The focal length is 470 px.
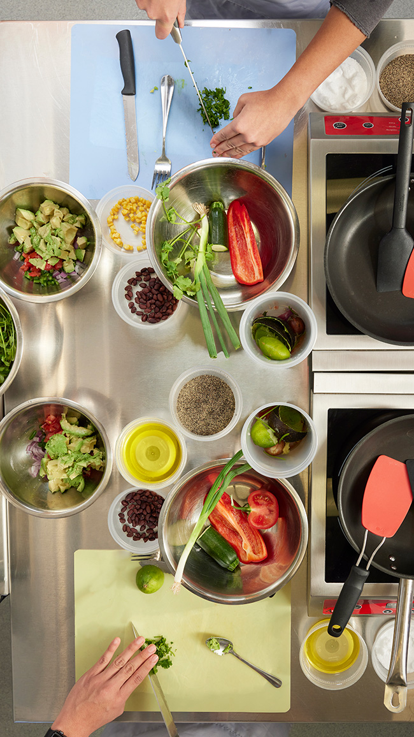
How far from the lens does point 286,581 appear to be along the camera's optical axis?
105 cm

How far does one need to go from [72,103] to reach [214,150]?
41cm

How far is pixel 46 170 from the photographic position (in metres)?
1.19

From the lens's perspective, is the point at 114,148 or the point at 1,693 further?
the point at 1,693

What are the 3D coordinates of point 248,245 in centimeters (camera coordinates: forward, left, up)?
(109, -10, 29)

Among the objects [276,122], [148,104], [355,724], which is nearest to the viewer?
[276,122]

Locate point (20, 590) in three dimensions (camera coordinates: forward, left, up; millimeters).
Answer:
(1214, 485, -576)

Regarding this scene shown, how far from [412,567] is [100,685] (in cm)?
80

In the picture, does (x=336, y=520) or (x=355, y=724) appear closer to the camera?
(x=336, y=520)

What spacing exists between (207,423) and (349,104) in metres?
0.84

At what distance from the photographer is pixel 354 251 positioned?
1.09 metres

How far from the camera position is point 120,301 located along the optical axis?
46.3 inches

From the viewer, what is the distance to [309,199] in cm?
111

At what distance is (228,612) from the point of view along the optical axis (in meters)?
1.20

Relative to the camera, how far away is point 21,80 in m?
1.19

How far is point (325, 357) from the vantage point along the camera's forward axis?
1105mm

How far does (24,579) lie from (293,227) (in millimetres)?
1094

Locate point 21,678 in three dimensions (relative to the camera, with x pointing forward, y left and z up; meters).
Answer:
(1.22, 0.48, -0.80)

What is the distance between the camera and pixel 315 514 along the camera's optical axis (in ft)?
3.64

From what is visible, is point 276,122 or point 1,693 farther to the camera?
point 1,693

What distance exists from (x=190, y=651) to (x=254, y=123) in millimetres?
1269

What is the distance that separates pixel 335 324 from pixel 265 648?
837 mm

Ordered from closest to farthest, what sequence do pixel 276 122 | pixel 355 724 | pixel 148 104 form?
1. pixel 276 122
2. pixel 148 104
3. pixel 355 724
